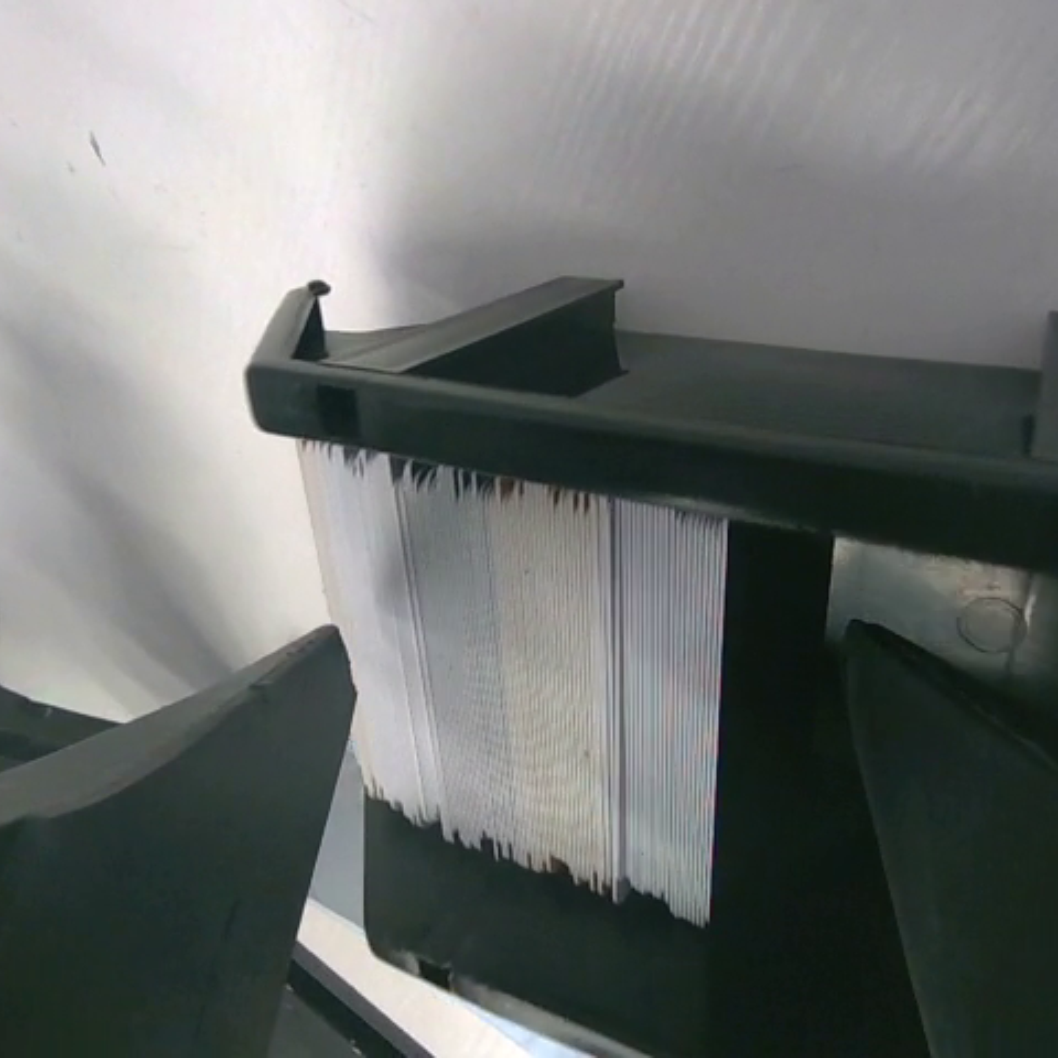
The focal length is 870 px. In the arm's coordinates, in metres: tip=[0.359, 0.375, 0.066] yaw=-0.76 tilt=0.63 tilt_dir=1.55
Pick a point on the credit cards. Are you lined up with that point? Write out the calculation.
Credit cards: at (536, 682)
Spot straight below the gripper: (605, 627)
Offset right in the image ≈ -0.006 m
Offset up in the image ≈ -0.004 m
Image right, in the arm's axes = (cos(yaw), sin(yaw)) = (cos(-0.76), sin(-0.76)) = (0.725, -0.689)
Image up, in the arm's axes = (-sin(yaw), cos(yaw)) = (0.689, 0.725)
Move = offset right × image right + offset up × image up = -0.006 × (0.725, -0.689) + (-0.004) × (0.689, 0.725) = (-0.007, 0.001) m
New position = tip + move = (0.359, 0.375) + (-0.007, 0.001) = (0.352, 0.376) m
Distance to move = √((-0.007)² + 0.001²) = 0.007 m
Lined up (within 0.02 m)? 0.007 < 0.02, so yes
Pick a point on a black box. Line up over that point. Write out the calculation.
Black box: at (781, 430)
Spot straight below the gripper: (605, 627)
Offset right in the image ≈ 0.037 m
Offset up in the image ≈ 0.051 m
Image right, in the arm's axes = (cos(yaw), sin(yaw)) = (cos(-0.76), sin(-0.76)) = (0.725, -0.689)
Image up, in the arm's axes = (-sin(yaw), cos(yaw)) = (0.689, 0.725)
Move = offset right × image right + offset up × image up = 0.037 × (0.725, -0.689) + 0.051 × (0.689, 0.725) = (0.062, 0.011) m
New position = tip + move = (0.359, 0.375) + (0.062, 0.011) = (0.421, 0.386) m
Distance to move = √(0.062² + 0.011²) = 0.063 m
Lined up before moving (within 0.02 m)? 0.063 ≥ 0.02, so no
